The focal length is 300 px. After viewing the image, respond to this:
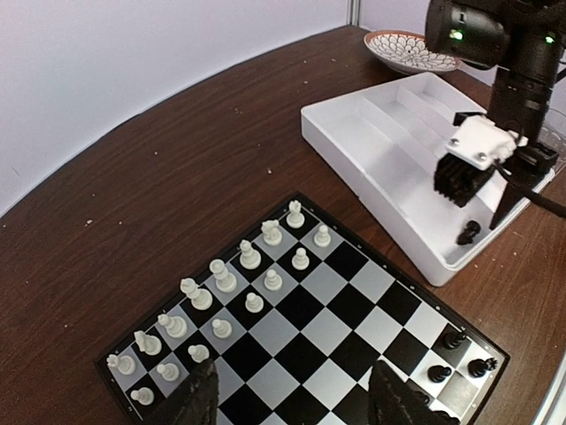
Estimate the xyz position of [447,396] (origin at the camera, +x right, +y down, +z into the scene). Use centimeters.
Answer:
(13.1, 14.6, 19.7)

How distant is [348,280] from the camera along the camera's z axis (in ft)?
0.87

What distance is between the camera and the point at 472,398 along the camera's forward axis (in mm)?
192

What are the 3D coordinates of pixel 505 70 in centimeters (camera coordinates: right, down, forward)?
(18.6, -13.2, 18.9)

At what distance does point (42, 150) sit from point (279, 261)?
1.539ft

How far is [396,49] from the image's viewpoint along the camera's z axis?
55.3 cm

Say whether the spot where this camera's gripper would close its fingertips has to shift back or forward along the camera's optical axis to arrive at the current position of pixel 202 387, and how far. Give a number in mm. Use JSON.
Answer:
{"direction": "back", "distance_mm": 17}

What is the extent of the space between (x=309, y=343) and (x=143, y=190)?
11.12 inches

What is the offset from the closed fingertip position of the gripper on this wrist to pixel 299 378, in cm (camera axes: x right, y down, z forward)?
(0.6, 7.2, 12.3)

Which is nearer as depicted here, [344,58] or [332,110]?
[332,110]

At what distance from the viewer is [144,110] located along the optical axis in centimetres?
47.7

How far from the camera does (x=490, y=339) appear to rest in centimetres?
22.1

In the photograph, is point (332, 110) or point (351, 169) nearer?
point (351, 169)

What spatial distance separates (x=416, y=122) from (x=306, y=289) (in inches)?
12.38

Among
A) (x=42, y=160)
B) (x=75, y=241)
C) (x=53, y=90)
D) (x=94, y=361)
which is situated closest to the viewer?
(x=94, y=361)

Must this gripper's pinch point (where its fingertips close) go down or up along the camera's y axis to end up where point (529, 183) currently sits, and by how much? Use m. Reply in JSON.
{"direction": "up", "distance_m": 0.086}

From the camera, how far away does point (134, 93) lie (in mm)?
460

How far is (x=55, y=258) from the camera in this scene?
0.998 feet

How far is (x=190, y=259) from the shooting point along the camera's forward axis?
0.30 m

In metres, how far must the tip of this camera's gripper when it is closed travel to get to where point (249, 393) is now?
0.15

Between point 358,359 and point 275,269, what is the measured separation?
0.362ft

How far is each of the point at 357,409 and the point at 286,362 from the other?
7.0 cm

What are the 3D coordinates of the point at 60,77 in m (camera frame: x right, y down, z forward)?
(-0.373, -0.234, 0.343)

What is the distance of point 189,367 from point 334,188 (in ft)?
0.81

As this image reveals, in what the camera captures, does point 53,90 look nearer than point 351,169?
No

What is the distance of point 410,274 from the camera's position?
0.920 feet

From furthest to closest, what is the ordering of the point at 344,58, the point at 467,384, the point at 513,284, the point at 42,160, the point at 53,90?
the point at 344,58, the point at 42,160, the point at 53,90, the point at 513,284, the point at 467,384
